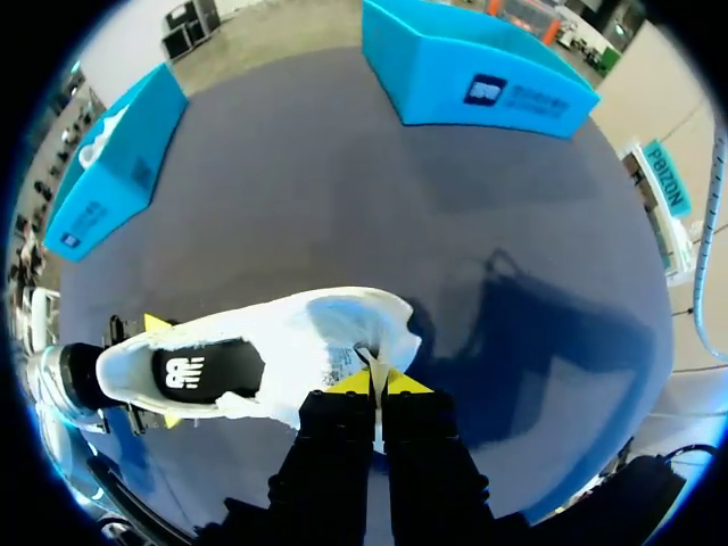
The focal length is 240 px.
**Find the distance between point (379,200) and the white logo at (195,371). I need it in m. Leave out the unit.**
0.261

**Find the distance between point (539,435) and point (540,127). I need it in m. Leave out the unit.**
0.476

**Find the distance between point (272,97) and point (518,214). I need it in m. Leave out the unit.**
0.418

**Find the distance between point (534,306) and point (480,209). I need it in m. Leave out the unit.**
0.129

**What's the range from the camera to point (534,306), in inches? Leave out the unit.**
9.2

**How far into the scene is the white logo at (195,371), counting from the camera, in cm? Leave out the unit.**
16.8

